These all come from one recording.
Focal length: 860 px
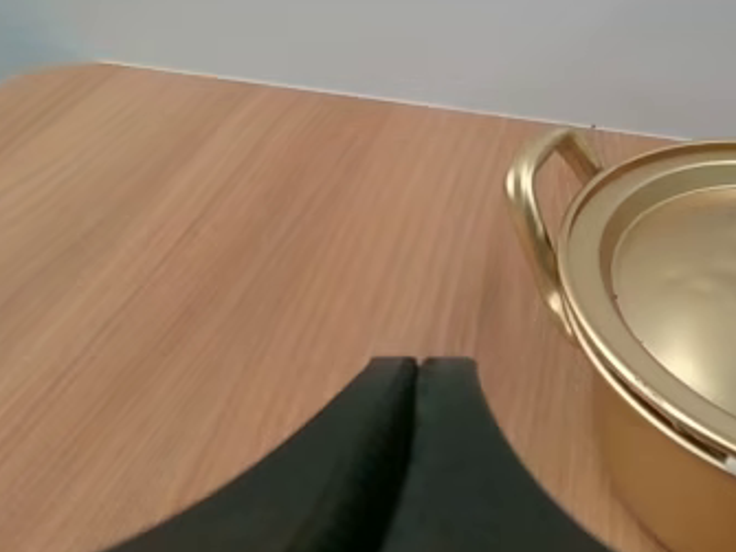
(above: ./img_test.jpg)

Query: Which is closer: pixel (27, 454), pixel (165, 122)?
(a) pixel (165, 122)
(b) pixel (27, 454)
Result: (b)
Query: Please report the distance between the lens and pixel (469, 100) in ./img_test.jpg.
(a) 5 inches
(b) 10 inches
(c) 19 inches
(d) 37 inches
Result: (c)
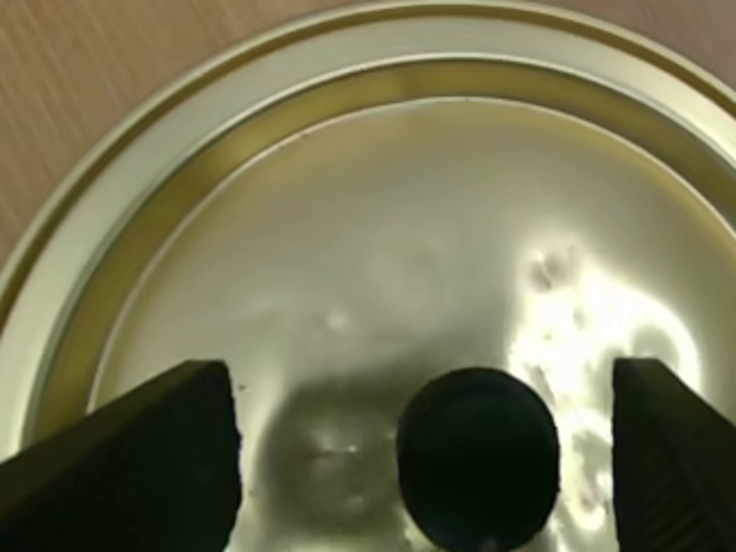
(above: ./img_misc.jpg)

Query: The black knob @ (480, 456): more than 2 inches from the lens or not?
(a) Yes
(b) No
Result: (a)
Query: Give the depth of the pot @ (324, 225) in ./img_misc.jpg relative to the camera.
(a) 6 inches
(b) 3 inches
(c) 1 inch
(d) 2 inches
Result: (a)
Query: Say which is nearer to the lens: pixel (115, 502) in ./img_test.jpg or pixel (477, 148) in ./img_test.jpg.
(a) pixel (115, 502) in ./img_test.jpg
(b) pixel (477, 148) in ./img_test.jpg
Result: (a)
